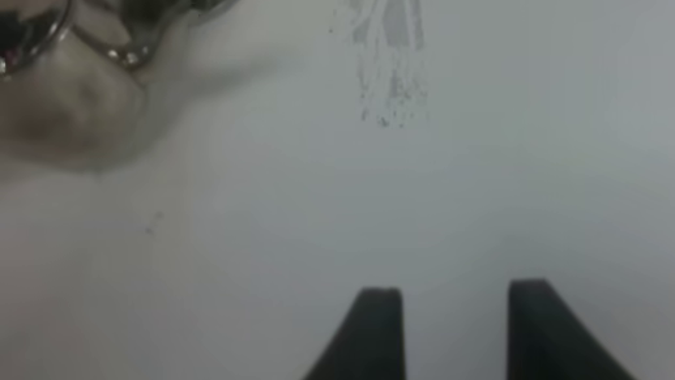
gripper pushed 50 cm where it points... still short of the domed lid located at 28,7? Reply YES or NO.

NO

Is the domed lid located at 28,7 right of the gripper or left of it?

Left

